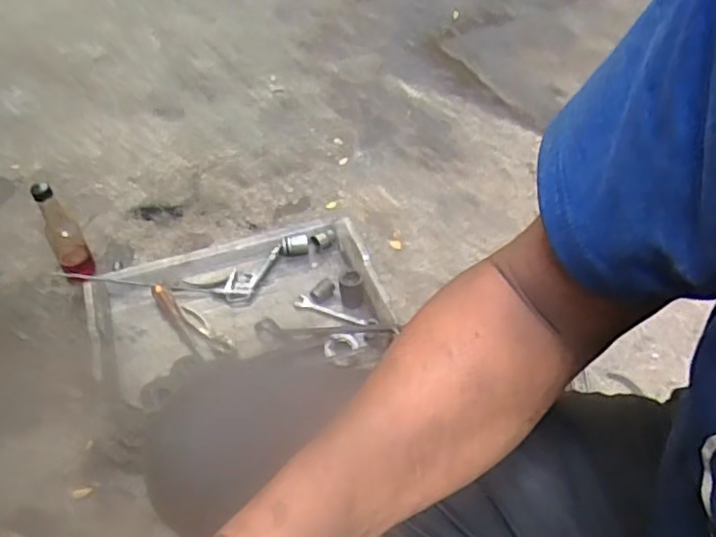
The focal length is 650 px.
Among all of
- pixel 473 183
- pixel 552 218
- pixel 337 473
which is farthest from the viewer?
pixel 473 183

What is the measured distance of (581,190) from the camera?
30.4 cm

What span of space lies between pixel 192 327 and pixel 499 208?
0.590m

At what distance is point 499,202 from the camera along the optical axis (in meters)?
1.220

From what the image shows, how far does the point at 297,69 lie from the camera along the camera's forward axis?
155.6 cm

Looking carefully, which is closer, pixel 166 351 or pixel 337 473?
pixel 337 473

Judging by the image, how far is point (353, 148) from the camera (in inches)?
52.63

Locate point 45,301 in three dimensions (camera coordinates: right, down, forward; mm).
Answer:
(-514, 55, 1047)

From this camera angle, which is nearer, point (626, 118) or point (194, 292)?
point (626, 118)

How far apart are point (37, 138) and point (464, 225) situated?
0.908m

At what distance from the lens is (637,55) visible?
0.283 m

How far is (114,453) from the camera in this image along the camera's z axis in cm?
83.9

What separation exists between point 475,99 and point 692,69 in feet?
4.105

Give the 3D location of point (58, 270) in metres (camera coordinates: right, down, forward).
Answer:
(-0.508, 0.005, 1.083)

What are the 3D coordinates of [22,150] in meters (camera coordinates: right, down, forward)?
(-0.697, -0.244, 1.342)

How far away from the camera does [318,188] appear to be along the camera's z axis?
1241 millimetres

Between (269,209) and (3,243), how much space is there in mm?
482

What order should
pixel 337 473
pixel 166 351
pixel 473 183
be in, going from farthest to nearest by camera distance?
1. pixel 473 183
2. pixel 166 351
3. pixel 337 473

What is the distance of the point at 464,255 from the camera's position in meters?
1.121

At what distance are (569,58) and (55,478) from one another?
1.376m

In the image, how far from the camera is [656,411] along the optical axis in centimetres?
51.7

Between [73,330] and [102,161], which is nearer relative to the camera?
[73,330]

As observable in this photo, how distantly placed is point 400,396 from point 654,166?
0.486 feet
